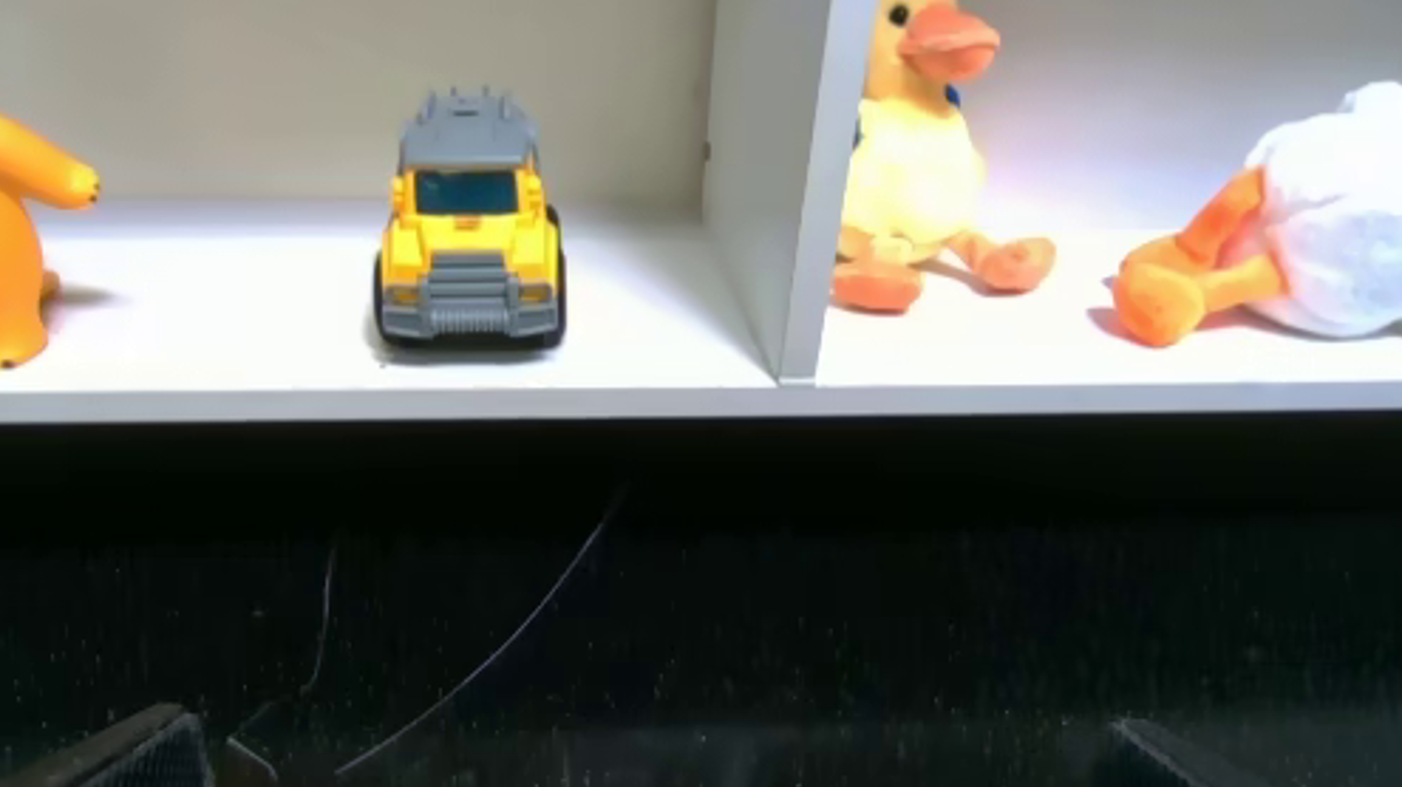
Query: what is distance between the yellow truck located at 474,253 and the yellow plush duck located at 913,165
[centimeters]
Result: 17.1 centimeters.
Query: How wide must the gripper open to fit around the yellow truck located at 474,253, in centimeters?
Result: 5.1 centimeters.
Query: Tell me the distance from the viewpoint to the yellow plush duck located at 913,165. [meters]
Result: 0.336 meters.
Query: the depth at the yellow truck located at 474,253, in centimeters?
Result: 28.0 centimeters.
